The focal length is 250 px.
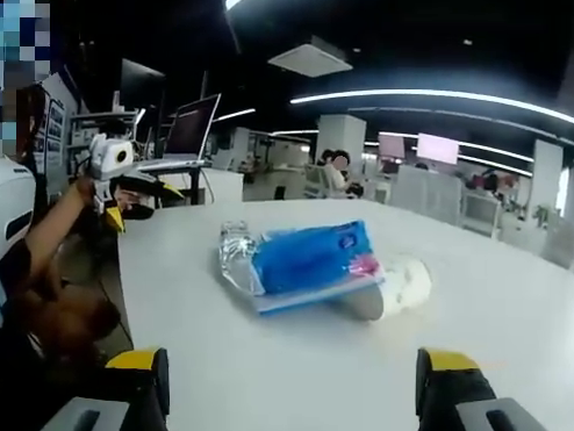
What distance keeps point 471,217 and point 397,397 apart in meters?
2.65

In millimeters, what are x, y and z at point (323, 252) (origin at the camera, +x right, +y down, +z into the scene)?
(38, 38, 251)

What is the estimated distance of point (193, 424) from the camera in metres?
0.11

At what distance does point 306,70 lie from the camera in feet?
11.19

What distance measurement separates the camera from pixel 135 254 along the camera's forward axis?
37.0 centimetres

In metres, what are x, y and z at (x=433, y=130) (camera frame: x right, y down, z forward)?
(3.164, -1.936, 4.467)

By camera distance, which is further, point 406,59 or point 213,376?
point 406,59

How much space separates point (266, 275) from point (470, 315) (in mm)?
300

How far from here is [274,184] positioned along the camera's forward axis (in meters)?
5.27

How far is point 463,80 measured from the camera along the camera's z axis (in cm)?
262.3

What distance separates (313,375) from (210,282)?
7.69 inches

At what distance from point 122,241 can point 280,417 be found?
0.46 meters

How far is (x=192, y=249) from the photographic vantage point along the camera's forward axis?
0.43 meters

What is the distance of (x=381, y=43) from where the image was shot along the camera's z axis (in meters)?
2.49

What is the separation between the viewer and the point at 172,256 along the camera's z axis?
0.39 metres

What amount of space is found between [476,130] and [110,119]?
7.44 metres

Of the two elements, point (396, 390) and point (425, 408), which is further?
point (396, 390)

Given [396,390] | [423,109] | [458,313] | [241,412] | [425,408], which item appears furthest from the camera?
[423,109]

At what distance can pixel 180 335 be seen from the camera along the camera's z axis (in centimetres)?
20.8

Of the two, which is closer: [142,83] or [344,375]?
[344,375]

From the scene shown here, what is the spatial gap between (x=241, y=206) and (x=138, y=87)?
125.1 cm

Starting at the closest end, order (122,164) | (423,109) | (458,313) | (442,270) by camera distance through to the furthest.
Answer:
(458,313)
(122,164)
(442,270)
(423,109)

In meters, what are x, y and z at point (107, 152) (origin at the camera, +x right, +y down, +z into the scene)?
(-0.309, -0.118, 0.334)
